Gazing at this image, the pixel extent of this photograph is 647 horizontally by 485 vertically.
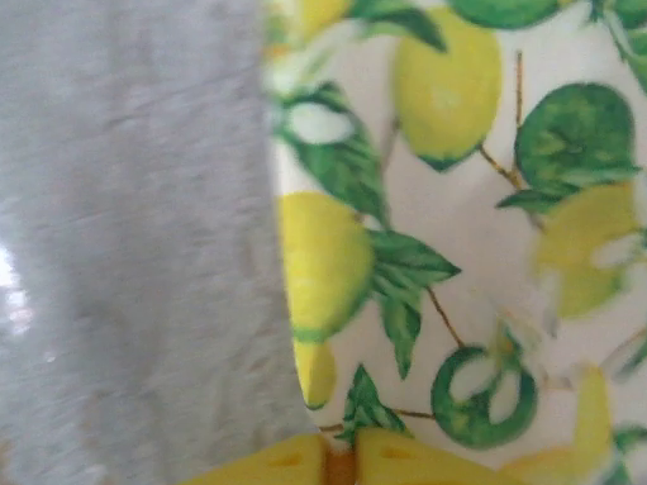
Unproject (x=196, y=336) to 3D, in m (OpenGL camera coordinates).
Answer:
(-0.020, -0.015, -0.079)

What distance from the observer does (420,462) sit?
74mm

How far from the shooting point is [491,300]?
8.9cm

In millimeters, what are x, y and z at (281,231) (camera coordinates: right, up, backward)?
(-6, 2, -78)

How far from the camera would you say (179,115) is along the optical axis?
70 millimetres

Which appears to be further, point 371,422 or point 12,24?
point 371,422

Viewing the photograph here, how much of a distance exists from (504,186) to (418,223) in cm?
1.6

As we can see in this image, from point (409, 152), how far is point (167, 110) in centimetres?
3.7

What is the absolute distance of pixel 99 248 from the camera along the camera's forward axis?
0.072 m

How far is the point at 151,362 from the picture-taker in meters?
0.078

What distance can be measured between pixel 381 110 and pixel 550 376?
2.47 inches

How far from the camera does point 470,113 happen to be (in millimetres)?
79

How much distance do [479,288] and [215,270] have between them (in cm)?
4.6

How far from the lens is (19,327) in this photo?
7.2cm

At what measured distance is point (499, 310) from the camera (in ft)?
0.296

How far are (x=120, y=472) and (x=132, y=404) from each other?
1.3cm

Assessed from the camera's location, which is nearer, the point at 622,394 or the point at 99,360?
the point at 99,360

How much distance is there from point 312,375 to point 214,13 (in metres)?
0.058

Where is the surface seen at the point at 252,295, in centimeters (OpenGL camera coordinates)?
(-1.1, -0.9, -7.9)

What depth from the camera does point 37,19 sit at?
0.207 ft
